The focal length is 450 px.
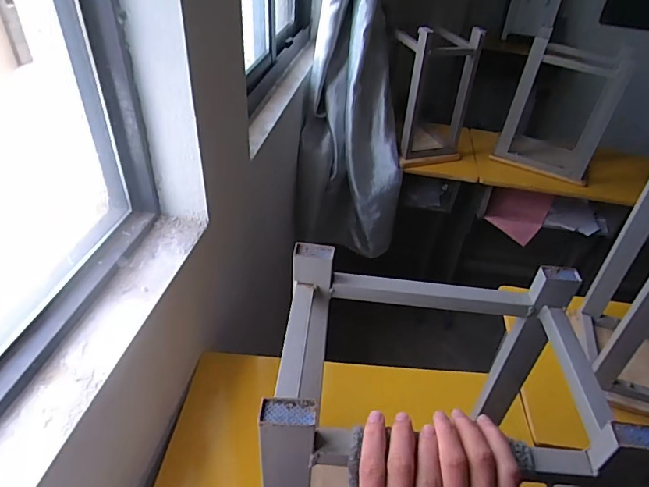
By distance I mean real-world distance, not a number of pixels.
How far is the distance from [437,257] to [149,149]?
1.416 metres

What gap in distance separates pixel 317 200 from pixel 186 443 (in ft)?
3.043

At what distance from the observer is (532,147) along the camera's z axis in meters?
1.716

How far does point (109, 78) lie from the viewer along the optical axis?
62.2 centimetres

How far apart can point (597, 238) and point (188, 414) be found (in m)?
1.560

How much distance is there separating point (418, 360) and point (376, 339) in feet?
0.570

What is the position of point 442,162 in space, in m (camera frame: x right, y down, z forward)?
(0.410, -0.278, 1.509)

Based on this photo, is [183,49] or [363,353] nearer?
[183,49]

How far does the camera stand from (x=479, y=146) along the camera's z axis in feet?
5.330

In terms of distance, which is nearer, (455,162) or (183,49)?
(183,49)

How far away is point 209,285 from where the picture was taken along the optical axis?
0.876 m

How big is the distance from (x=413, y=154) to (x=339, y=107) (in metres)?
0.333

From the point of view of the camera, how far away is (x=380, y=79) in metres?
1.401

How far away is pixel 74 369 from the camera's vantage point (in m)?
0.550

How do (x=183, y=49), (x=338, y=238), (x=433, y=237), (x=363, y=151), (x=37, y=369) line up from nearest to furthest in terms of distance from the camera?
1. (x=37, y=369)
2. (x=183, y=49)
3. (x=363, y=151)
4. (x=338, y=238)
5. (x=433, y=237)

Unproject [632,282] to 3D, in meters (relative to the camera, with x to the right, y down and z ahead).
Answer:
(0.623, 0.078, 0.851)

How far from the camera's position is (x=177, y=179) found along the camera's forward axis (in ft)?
2.420

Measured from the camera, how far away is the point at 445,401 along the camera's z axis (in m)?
0.764

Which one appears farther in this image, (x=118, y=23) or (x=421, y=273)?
(x=421, y=273)

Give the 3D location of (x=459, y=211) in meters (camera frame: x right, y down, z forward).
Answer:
(0.526, -0.125, 1.687)

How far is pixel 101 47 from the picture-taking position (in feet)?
1.965

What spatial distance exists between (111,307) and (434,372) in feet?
1.731

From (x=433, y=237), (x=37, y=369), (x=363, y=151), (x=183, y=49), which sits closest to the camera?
(x=37, y=369)
